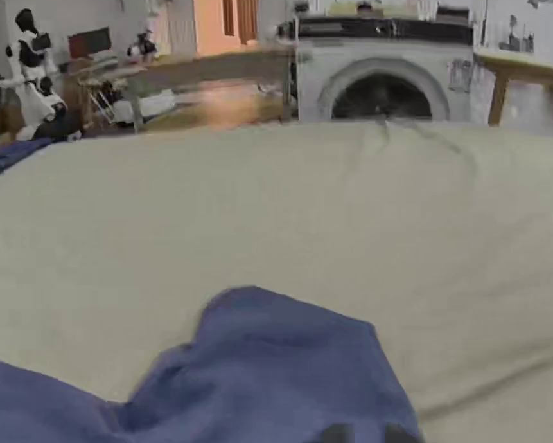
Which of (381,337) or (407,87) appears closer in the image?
(381,337)

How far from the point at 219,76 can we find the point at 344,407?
1442mm

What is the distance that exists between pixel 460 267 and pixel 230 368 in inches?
9.26

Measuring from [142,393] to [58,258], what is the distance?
30.8cm

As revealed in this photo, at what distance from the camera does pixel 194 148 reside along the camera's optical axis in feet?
2.470

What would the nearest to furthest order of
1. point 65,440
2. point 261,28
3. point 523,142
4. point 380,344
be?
point 65,440
point 380,344
point 523,142
point 261,28

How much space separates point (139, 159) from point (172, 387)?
24.91 inches

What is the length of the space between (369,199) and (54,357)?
38.7 centimetres

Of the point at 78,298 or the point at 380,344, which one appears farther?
the point at 78,298

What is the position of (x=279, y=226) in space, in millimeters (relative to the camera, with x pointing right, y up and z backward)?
(3, -5, -415)

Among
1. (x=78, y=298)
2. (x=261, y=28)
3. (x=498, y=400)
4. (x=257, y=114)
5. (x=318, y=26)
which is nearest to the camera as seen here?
(x=498, y=400)

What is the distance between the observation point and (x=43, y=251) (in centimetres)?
44.6

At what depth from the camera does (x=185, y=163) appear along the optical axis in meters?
0.665

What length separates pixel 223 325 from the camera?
23.5 cm

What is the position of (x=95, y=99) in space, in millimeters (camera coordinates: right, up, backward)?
(-2273, 1510, -4106)

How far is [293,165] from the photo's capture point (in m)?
0.586

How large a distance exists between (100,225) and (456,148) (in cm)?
60.1

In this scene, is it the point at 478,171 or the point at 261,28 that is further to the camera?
the point at 261,28

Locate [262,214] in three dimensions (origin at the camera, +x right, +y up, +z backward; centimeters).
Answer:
(-1.7, 0.9, -44.5)

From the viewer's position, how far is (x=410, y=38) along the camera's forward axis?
3.370 feet

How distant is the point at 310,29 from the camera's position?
110.3cm

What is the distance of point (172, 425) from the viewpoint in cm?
16.8

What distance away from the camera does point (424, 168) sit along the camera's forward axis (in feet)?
1.739
